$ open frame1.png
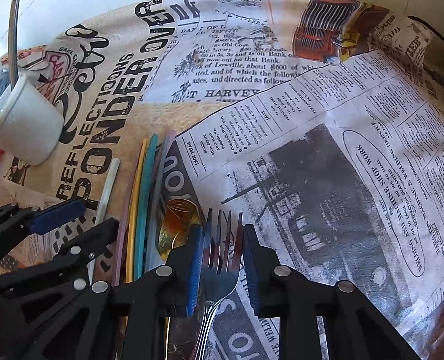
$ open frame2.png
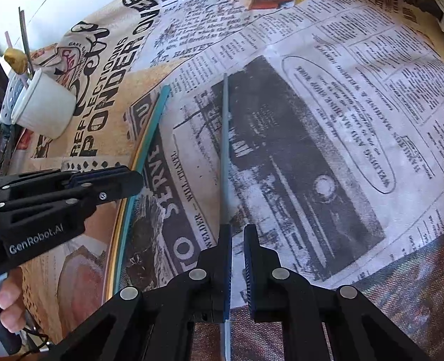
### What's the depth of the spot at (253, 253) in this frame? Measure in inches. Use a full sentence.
From the lens, the spot at (253, 253) is about 3.6 inches away.

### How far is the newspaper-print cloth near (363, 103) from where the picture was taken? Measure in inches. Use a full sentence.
The distance from the camera to the newspaper-print cloth near (363, 103) is 4.9 inches.

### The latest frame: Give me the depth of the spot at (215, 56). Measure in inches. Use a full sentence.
The camera is separated from the spot at (215, 56) by 7.4 inches.

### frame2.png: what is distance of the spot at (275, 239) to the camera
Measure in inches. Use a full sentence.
The range from the camera to the spot at (275, 239) is 5.1 inches.

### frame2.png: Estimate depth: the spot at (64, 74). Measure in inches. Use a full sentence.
The spot at (64, 74) is at a depth of 14.4 inches.

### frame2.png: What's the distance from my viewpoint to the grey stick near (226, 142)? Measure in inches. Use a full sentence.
From the look of it, the grey stick near (226, 142) is 6.1 inches from the camera.

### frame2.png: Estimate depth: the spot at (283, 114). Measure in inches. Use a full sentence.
Seen from the camera, the spot at (283, 114) lies at a depth of 5.7 inches.

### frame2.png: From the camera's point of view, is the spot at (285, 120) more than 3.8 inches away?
Yes.

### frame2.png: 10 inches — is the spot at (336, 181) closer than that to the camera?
Yes.

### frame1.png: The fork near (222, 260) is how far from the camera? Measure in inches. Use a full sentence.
The depth of the fork near (222, 260) is 4.9 inches.

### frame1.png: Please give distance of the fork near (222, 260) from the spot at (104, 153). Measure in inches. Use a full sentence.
As the crow flies, the fork near (222, 260) to the spot at (104, 153) is 5.7 inches.

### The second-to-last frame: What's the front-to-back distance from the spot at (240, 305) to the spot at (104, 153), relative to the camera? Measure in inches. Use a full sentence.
The additional distance from the camera to the spot at (104, 153), beyond the spot at (240, 305), is 2.4 inches.

